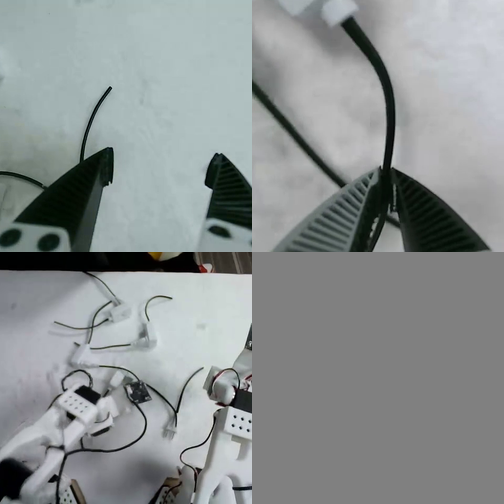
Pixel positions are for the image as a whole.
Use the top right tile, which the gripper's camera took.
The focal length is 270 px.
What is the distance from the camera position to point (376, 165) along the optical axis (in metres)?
0.13

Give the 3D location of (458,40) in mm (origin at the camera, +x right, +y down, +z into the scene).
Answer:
(30, -32, 101)

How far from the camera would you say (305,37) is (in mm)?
103

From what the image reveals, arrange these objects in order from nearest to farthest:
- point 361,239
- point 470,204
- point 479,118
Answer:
point 361,239 → point 479,118 → point 470,204

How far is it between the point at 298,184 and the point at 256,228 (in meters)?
0.04

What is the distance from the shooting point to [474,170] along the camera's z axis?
126mm

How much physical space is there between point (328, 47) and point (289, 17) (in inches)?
0.65

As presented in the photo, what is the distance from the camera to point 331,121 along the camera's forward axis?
120mm

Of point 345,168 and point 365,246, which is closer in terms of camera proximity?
point 365,246

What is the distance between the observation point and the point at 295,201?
141mm

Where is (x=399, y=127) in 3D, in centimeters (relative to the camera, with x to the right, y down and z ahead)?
(0.9, 0.1, 11.9)

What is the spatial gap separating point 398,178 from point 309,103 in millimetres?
50

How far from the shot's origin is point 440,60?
4.11 inches

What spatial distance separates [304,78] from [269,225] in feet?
0.29

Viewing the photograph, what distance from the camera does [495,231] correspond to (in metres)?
0.14

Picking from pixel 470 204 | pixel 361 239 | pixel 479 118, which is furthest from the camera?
pixel 470 204

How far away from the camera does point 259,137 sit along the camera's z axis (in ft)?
0.41

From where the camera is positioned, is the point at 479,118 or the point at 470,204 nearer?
the point at 479,118

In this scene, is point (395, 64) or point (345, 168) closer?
point (395, 64)

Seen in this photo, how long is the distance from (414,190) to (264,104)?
0.07 m

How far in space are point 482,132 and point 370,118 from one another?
0.160ft

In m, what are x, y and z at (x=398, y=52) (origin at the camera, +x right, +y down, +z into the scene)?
(0.008, -0.028, 0.104)

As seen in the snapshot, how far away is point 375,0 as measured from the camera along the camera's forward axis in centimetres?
9.6
